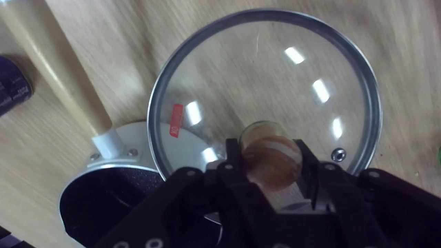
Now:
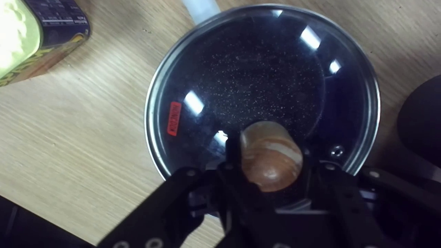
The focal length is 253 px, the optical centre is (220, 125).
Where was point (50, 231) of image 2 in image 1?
out of view
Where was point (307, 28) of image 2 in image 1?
hidden
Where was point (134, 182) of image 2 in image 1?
[54, 201]
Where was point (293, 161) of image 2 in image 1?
moved
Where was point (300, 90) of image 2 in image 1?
moved
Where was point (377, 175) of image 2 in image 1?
on the gripper
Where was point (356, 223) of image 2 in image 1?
on the gripper
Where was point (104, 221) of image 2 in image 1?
[23, 220]
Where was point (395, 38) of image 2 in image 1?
hidden
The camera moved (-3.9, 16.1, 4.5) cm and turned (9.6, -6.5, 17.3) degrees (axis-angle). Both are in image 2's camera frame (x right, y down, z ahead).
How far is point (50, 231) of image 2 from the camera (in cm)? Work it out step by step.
Match in image 1: out of view, so can't triangulate
Estimated depth ≈ 123.5 cm
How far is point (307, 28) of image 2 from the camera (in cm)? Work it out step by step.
Match in image 1: hidden, so can't triangulate
Estimated depth ≈ 16.7 cm
